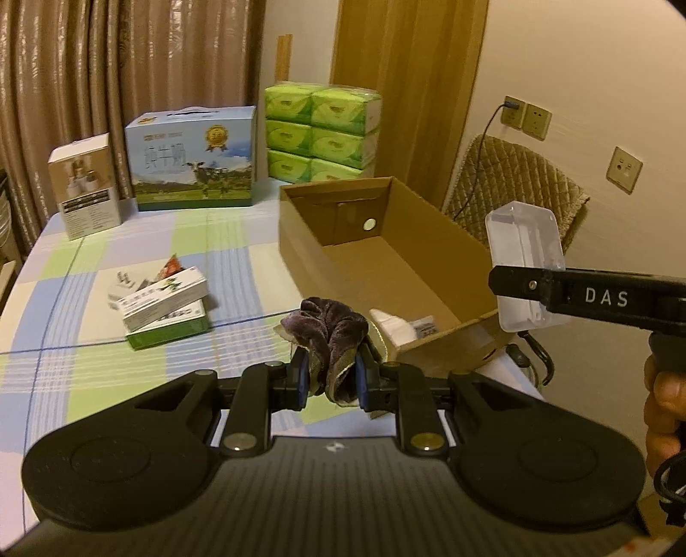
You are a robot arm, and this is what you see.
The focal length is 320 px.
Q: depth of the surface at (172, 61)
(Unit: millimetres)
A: 1030 mm
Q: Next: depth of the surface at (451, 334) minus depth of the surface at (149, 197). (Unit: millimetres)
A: -325 mm
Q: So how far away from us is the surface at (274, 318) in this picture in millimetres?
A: 443 mm
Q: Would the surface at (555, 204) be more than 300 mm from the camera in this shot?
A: yes
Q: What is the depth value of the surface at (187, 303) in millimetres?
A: 396 mm
